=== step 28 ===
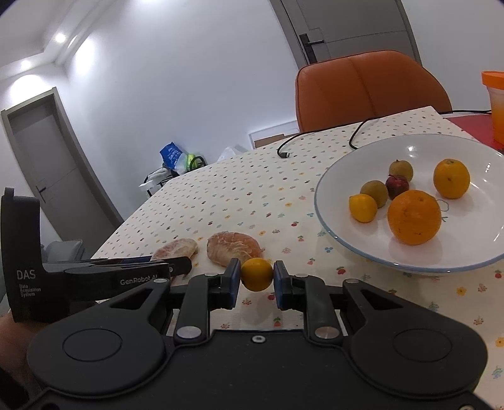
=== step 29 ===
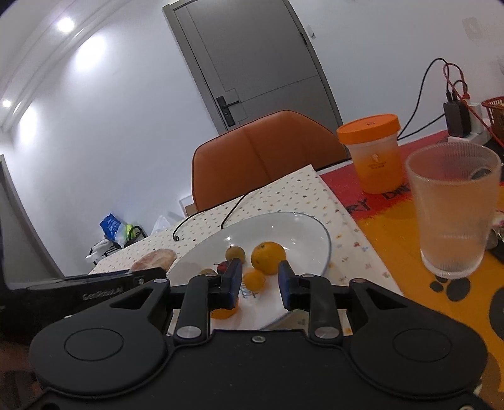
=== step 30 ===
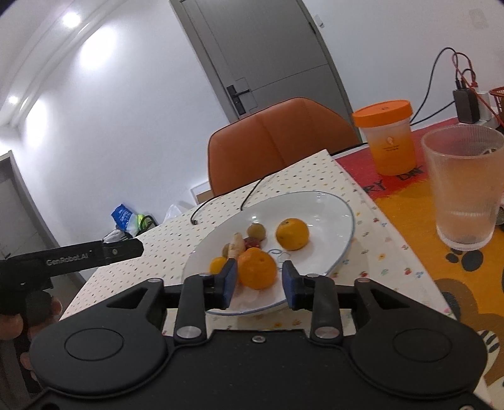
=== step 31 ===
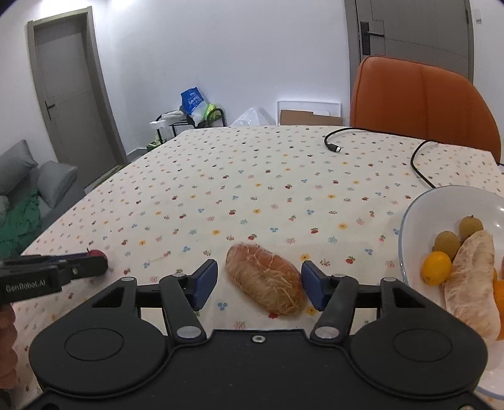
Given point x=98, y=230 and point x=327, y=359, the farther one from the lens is point x=98, y=230.
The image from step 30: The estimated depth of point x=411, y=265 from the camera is 0.174 m.
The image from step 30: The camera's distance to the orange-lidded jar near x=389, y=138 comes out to 0.302 m.
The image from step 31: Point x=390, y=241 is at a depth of 0.184 m.
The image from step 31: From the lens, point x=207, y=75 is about 1.667 m away.
